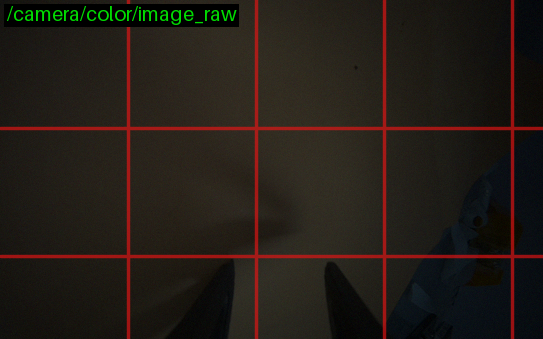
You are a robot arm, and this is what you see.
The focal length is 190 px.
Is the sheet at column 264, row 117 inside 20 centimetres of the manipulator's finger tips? yes
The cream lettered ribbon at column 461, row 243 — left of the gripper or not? no
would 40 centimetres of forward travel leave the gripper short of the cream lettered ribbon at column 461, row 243 no
